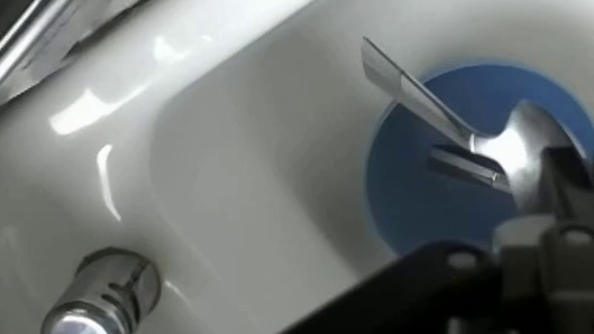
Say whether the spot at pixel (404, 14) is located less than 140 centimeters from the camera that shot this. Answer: yes
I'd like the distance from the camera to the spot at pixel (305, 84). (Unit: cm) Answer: 60.9
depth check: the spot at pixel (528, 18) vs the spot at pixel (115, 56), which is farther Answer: spot at pixel (528, 18)
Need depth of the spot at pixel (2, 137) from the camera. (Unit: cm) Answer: 44.9
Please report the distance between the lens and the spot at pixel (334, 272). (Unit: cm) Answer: 60.8
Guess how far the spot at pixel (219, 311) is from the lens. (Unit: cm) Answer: 49.4
